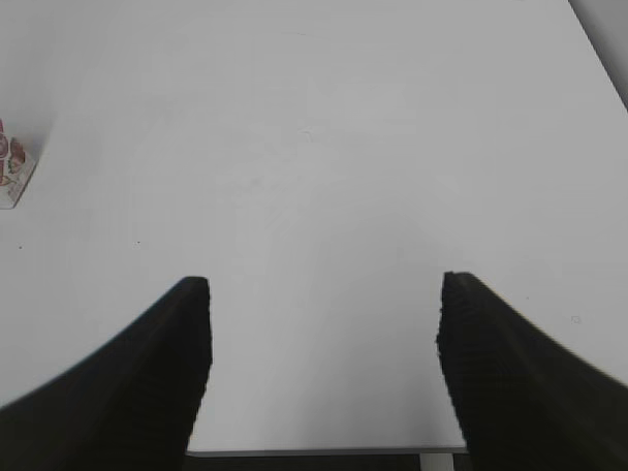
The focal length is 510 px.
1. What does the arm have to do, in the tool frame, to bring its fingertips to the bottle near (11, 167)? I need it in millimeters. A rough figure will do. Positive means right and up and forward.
(-255, -72, 304)
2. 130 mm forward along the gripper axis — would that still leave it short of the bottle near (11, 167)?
Yes.
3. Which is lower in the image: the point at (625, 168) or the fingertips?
The fingertips.
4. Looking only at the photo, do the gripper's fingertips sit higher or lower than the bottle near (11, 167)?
Lower.
